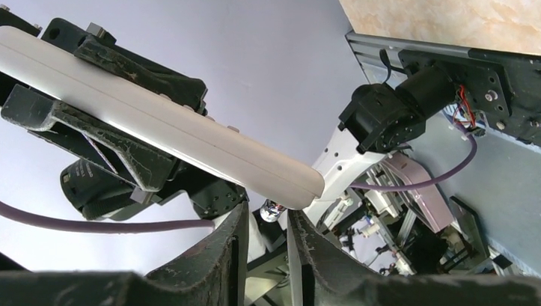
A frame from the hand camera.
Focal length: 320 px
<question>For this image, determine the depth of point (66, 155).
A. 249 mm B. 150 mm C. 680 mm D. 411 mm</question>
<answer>C.</answer>
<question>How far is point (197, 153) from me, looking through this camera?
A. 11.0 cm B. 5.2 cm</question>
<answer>A.</answer>
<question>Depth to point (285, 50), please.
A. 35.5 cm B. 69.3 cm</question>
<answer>B.</answer>
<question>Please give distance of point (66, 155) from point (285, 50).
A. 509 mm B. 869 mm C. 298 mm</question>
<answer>A.</answer>
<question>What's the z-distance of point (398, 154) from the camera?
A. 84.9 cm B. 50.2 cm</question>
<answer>A.</answer>
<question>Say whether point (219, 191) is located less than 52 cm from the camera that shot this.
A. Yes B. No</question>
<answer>A.</answer>
